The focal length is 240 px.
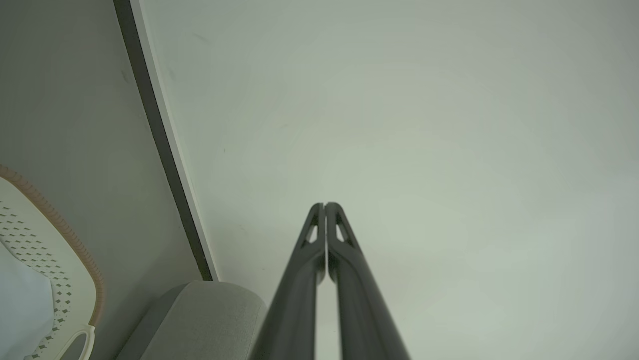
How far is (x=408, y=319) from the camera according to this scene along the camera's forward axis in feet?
3.42

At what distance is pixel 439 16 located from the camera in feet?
1.71

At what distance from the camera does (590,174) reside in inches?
26.66

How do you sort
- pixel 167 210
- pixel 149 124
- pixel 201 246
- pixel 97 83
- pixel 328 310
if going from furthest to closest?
pixel 328 310 > pixel 201 246 > pixel 167 210 > pixel 149 124 > pixel 97 83

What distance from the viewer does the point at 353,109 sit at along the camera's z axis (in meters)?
0.63

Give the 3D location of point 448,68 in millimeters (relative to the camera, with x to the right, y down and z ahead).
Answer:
(302, -290, 572)

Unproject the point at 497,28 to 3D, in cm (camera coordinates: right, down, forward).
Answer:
(39.3, -36.4, 52.6)

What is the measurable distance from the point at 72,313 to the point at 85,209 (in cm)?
21.9

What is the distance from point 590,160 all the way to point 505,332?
836 millimetres

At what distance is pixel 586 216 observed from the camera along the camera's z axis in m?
0.75

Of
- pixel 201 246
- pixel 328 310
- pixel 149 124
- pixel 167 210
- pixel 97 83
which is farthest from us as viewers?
pixel 328 310

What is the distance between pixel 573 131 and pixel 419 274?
2.068ft

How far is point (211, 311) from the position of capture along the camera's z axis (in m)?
0.62

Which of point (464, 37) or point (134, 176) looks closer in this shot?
point (464, 37)

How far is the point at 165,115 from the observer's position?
63.4 centimetres

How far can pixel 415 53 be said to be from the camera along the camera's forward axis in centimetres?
56.0

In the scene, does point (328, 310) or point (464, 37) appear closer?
point (464, 37)

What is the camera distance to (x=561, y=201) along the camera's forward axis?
2.388 feet

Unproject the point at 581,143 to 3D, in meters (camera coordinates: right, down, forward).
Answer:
(0.713, -0.131, 0.637)

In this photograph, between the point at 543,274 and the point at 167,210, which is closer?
the point at 167,210

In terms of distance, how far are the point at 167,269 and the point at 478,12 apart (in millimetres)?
1064

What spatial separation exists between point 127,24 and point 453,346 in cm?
167.0

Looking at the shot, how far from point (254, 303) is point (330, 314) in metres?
0.42
